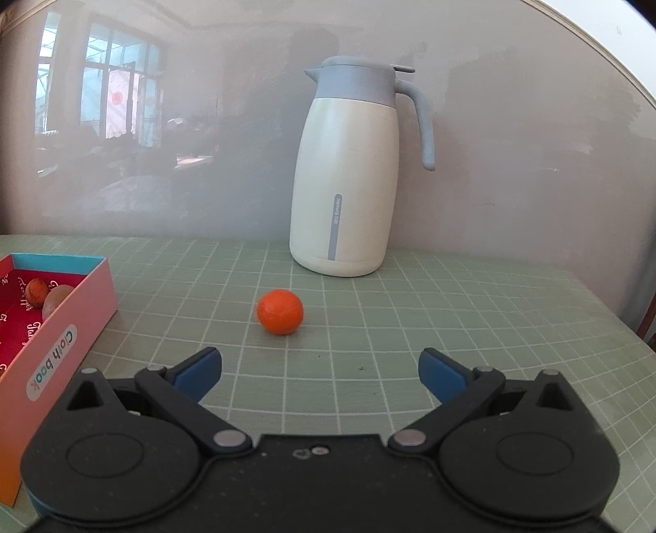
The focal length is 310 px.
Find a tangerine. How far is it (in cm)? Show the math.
Location: (279, 308)
Edge pixels: (264, 295), (297, 328)
Apparent span = √((297 − 264)² + (328 − 295)²) = 47 px
True span ≈ 3.9 cm
Distance from the camera = focal length × true span / apparent span = 310 × 3.9 / 47 = 25.7 cm
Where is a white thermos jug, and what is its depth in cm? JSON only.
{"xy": [347, 165], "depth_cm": 31.3}
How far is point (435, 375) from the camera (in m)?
0.11
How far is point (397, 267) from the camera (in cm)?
40.8
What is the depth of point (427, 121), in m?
0.30
